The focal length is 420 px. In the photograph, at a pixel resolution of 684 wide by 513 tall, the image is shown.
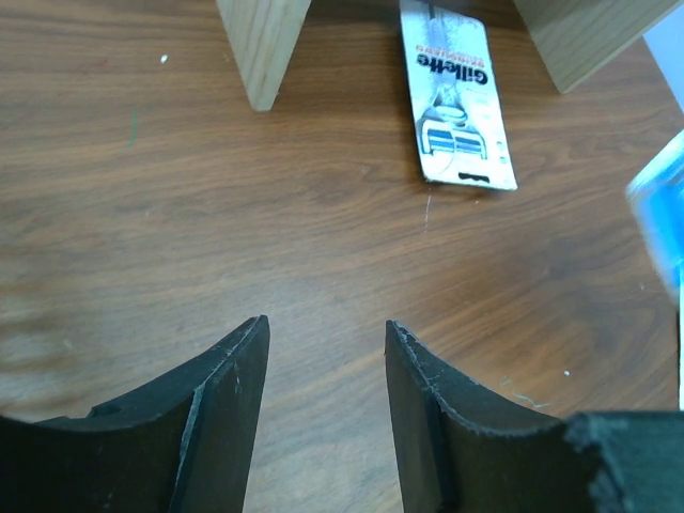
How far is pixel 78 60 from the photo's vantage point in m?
0.287

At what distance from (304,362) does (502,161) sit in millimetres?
265

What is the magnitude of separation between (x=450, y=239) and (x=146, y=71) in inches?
10.81

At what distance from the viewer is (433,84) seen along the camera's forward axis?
1.270 ft

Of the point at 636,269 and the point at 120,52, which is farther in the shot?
the point at 636,269

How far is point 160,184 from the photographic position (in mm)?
283

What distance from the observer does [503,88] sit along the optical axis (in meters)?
0.463

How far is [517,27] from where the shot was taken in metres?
0.512

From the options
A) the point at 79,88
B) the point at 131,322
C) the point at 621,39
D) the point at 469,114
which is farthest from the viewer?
the point at 621,39

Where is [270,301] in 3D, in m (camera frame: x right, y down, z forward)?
(-0.054, 0.029, 0.289)

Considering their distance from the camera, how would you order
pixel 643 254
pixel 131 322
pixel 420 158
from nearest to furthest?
1. pixel 131 322
2. pixel 420 158
3. pixel 643 254

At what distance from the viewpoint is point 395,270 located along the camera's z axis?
0.336 metres

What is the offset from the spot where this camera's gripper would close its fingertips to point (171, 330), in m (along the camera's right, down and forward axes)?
(-0.102, 0.020, 0.110)

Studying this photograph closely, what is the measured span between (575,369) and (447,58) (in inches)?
12.54

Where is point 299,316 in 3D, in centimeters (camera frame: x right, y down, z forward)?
(-3.5, 4.0, 29.3)

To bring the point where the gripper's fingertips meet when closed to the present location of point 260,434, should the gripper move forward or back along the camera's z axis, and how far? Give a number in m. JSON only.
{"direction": "forward", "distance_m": 0.112}

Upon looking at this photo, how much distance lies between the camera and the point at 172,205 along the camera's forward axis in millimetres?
282

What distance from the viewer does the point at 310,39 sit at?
0.375 metres

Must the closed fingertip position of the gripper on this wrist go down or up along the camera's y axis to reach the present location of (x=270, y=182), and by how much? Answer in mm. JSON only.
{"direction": "up", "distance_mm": 83}

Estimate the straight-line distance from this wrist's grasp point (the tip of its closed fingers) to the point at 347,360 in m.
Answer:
0.157

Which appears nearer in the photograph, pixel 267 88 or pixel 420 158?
pixel 267 88

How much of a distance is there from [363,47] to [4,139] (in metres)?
0.297

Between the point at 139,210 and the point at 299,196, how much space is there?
4.44 inches

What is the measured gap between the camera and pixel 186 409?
73 mm

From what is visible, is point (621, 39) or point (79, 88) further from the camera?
point (621, 39)

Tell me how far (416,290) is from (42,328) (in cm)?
25.1

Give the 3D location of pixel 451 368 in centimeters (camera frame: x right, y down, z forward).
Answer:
(2.4, 2.6, 9.9)
